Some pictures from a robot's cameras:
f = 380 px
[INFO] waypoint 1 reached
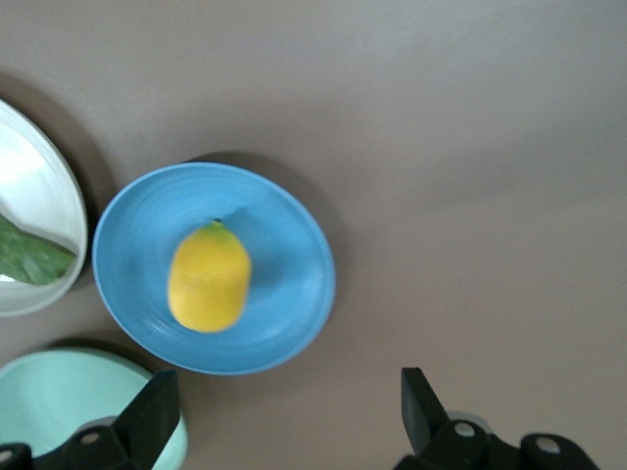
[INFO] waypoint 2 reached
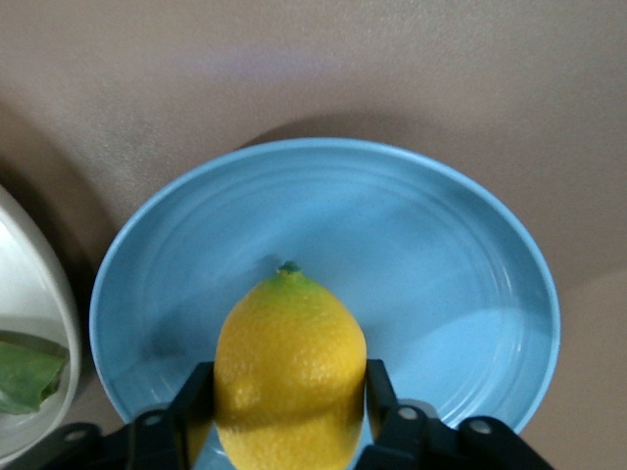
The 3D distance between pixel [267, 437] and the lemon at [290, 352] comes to 2.8 cm.
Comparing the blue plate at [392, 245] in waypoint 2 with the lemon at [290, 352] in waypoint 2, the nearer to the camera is the lemon.
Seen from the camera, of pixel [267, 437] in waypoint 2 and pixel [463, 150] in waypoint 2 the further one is pixel [463, 150] in waypoint 2.
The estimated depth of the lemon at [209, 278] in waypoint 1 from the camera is 27.3 cm.
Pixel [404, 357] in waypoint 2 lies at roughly 18.2 cm from the camera.
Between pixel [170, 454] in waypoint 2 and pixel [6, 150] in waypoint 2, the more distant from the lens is pixel [6, 150] in waypoint 2.
